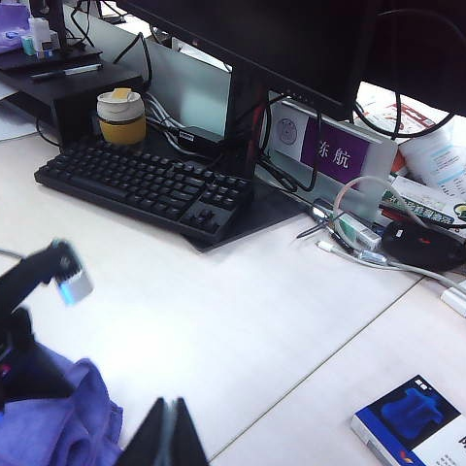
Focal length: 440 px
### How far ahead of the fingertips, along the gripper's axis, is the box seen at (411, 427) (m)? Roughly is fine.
The forward offset of the box seen at (411, 427) from the gripper's fingertips along the gripper's axis is 0.21 m.

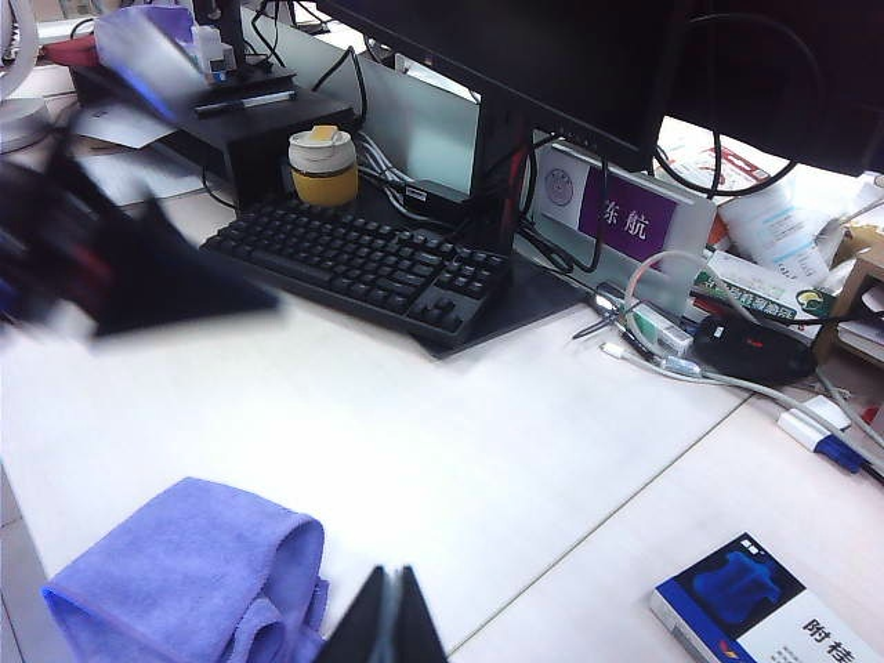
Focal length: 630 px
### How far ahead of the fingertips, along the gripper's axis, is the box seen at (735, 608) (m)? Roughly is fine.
The forward offset of the box seen at (735, 608) from the gripper's fingertips along the gripper's axis is 0.21 m.

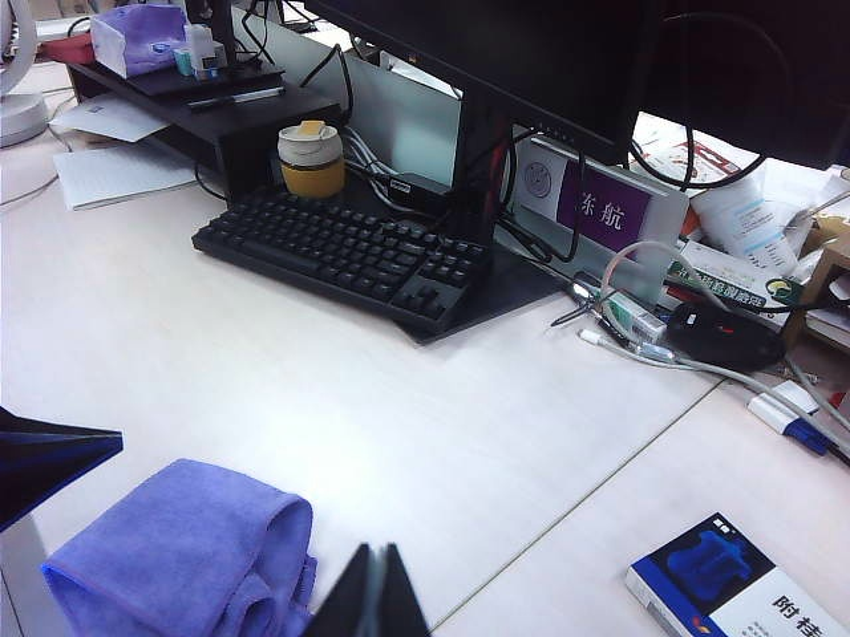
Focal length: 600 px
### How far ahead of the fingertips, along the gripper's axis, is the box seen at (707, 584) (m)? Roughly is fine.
The forward offset of the box seen at (707, 584) from the gripper's fingertips along the gripper's axis is 0.21 m.

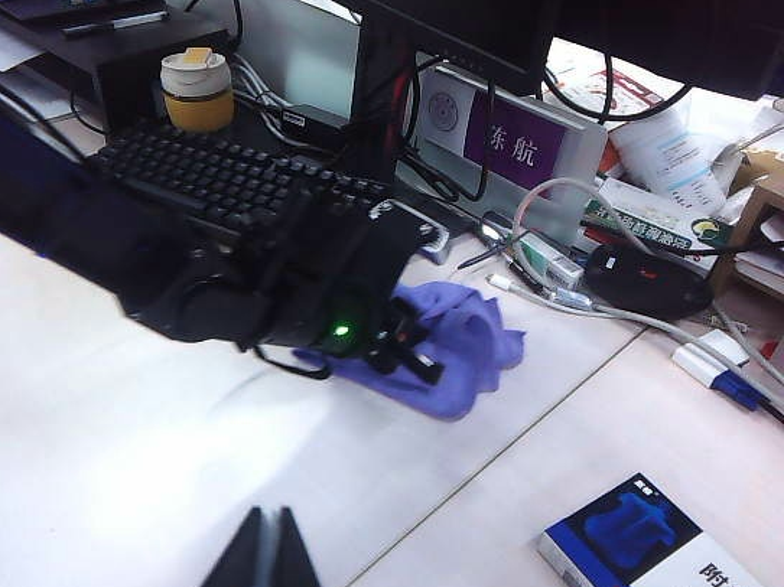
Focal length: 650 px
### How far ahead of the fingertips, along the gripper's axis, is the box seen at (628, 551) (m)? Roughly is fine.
The forward offset of the box seen at (628, 551) from the gripper's fingertips along the gripper's axis is 0.21 m.

